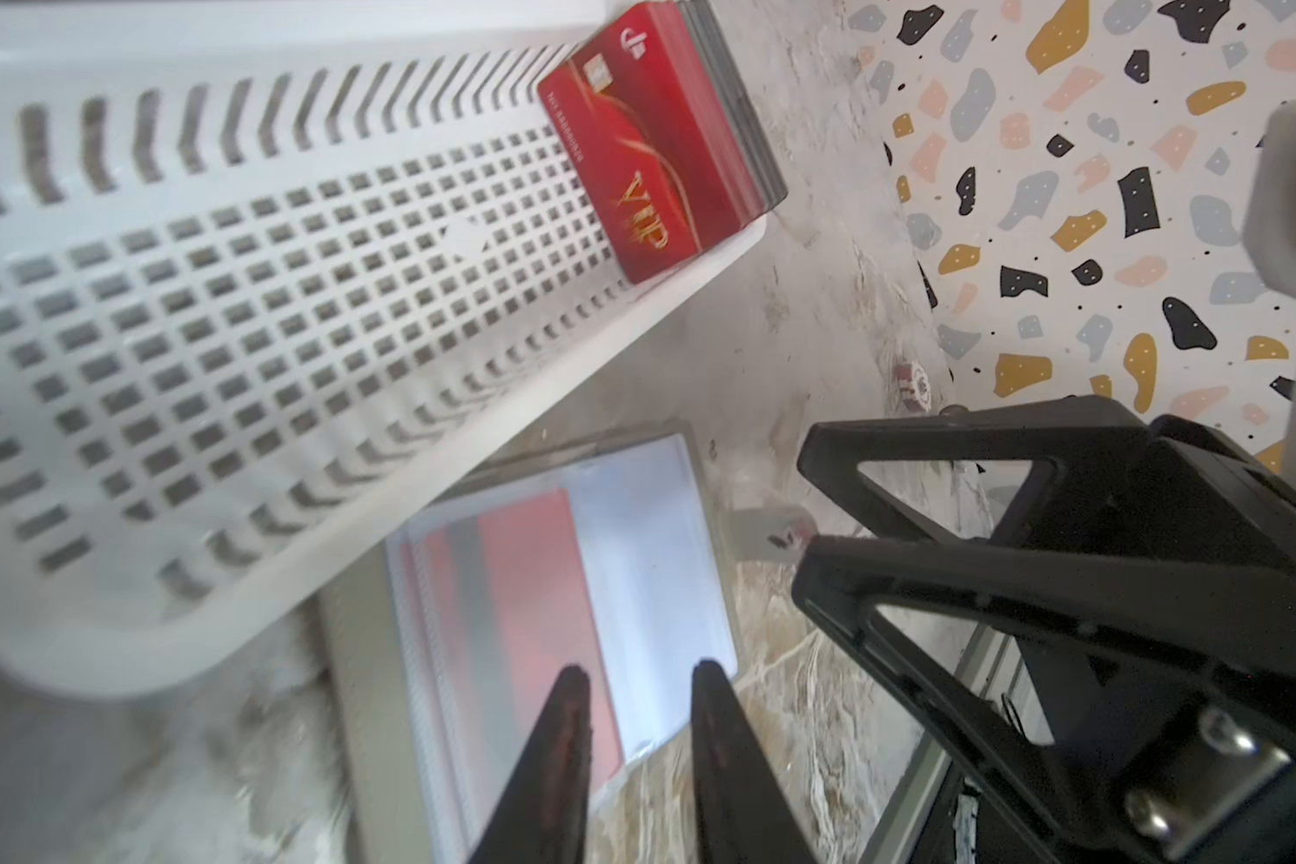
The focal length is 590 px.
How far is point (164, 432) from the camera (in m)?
0.131
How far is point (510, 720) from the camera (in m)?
0.175
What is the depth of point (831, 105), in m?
0.485
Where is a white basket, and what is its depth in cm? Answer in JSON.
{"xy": [218, 267], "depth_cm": 14.4}
